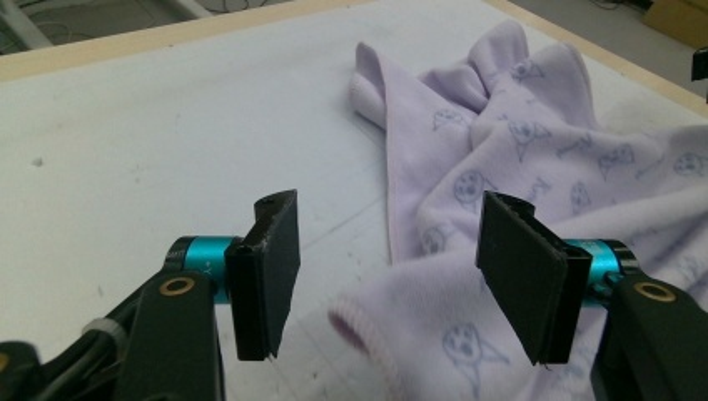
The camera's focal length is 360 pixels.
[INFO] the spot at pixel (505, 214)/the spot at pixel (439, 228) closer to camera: spot at pixel (505, 214)
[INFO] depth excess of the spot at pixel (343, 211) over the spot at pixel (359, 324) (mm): 84
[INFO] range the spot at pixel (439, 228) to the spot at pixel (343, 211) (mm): 59
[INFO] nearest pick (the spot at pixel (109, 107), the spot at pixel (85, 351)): spot at pixel (85, 351)
